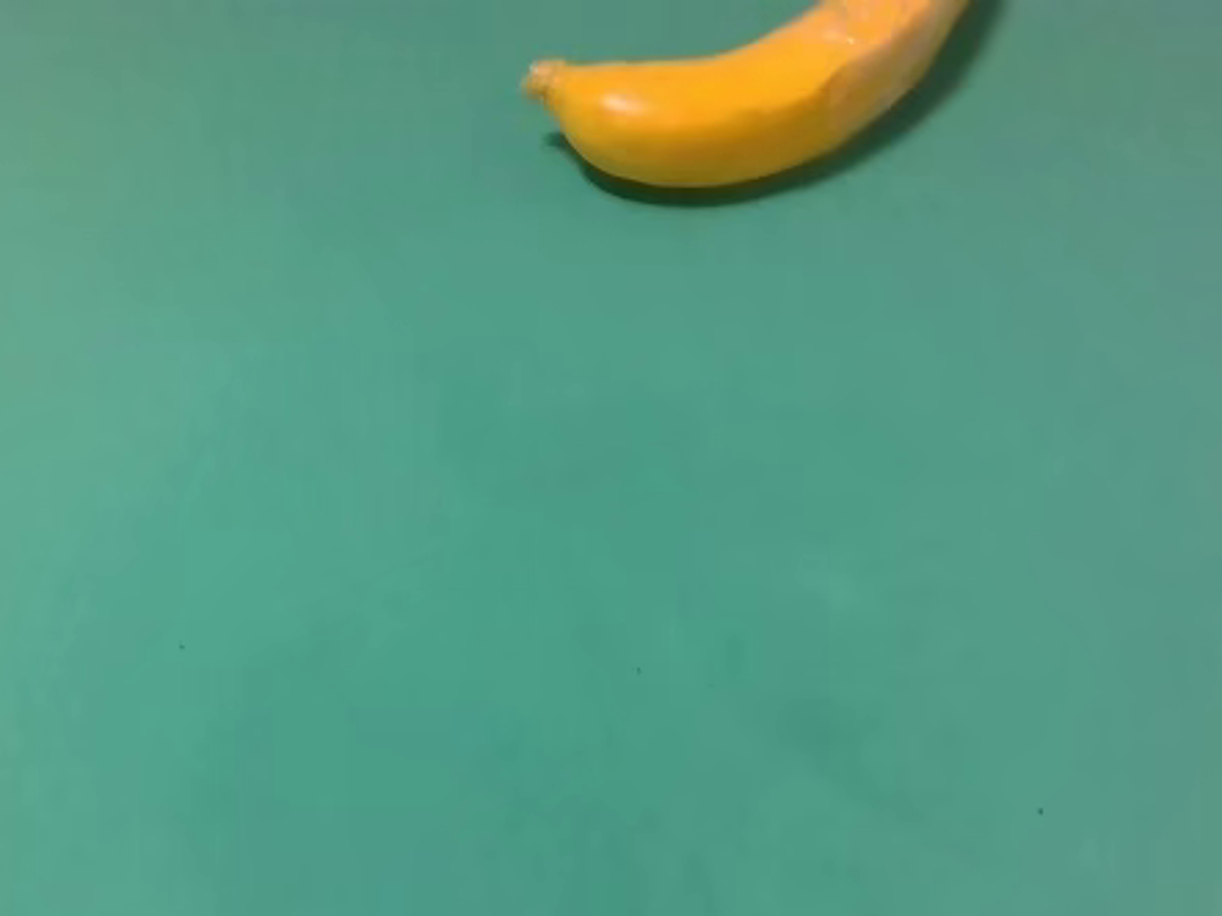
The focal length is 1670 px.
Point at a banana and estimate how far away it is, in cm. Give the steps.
Location: (754, 95)
Endpoints: (567, 139), (934, 60)
Size in pixels = √((934 − 567)² + (139 − 60)²) = 375 px
Physical size ≈ 11.4 cm
Depth = focal length × physical size / size in pixels = 1670 × 11.4 / 375 = 50.8 cm
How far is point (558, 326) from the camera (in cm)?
47.8
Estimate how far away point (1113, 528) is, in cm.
43.5
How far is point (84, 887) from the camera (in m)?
0.390
